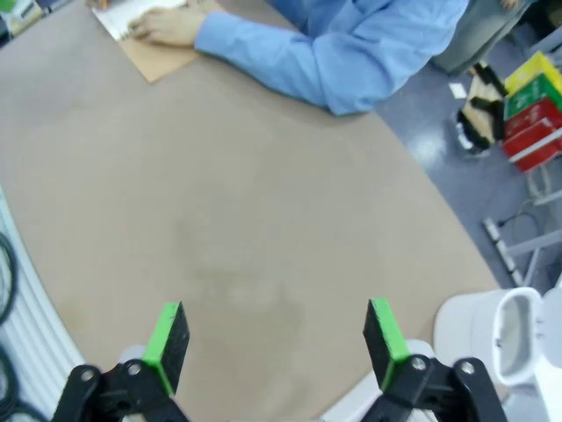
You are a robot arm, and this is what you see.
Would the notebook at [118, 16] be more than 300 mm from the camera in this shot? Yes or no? Yes.
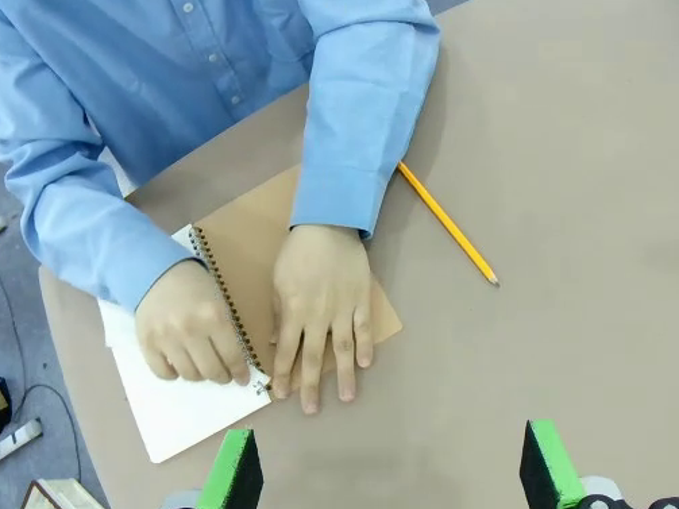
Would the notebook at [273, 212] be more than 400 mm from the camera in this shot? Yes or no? Yes.
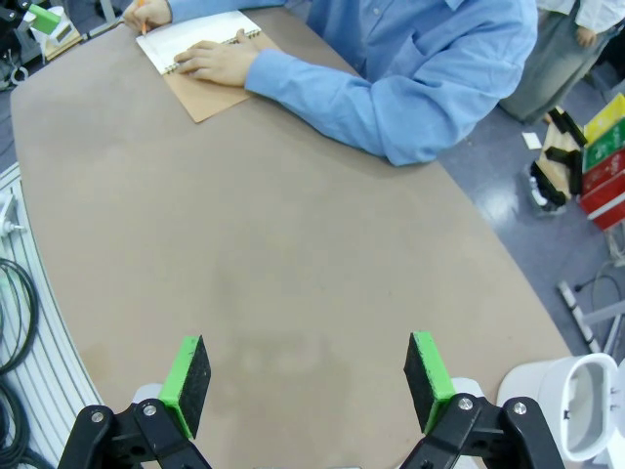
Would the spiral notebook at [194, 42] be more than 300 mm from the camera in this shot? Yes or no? Yes.
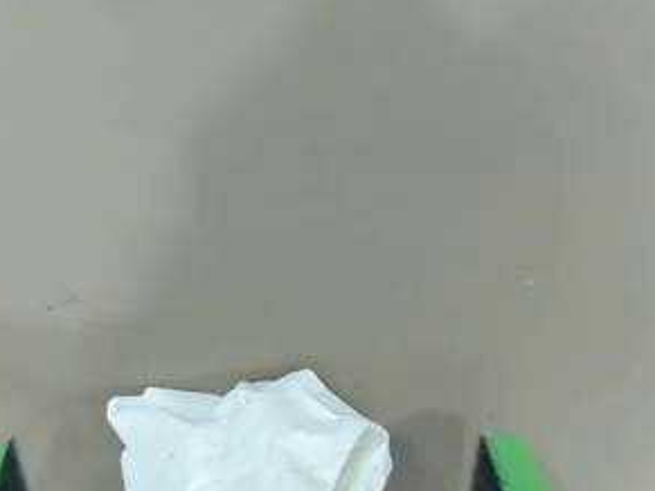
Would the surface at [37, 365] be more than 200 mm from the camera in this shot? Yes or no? No.
